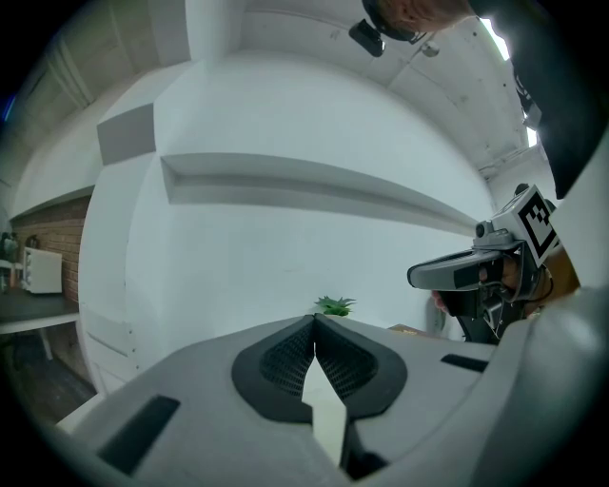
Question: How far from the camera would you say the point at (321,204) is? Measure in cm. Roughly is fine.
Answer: Around 72cm

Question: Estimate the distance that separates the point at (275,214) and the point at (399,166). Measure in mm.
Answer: Around 781mm

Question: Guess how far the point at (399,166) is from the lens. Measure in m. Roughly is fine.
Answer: Around 0.73m

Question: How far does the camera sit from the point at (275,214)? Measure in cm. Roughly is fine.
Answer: Around 65cm

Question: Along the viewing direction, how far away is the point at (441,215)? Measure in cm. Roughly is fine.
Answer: Around 105cm

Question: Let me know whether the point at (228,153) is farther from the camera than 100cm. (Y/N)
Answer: N

